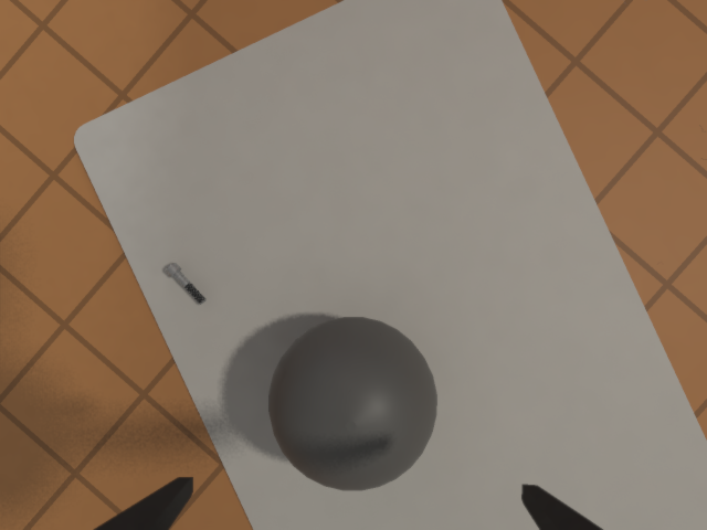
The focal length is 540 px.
Query: Could you check which is nearer to the camera, the bolt at pixel (185, 282) or the ball at pixel (352, 403)?
Result: ball
Query: How far do you reckon the ball at pixel (352, 403) is from the surface at (468, 332), in centimetres? Just the number.
Result: 8.5
Query: From where this photo was taken, how far away is the surface at (468, 332), in centimetres? Just the number.
Result: 24.8
Query: What's the z-distance of the surface at (287, 463) from the camera, in centimetres? Just the number.
Result: 25.0
Query: How far is the surface at (619, 322) from where the picture was taken, in centimetres? Just the number.
Result: 24.6
Query: From this vantage point, how far off is the surface at (125, 445), in centimetres? Just the number.
Result: 25.3
Query: camera to the surface at (476, 237) distance pls
[centimetres] Just the number.
Result: 24.7
Query: Please report the distance between the lens and the surface at (239, 168). [centimetres] Just the number.
Result: 24.9
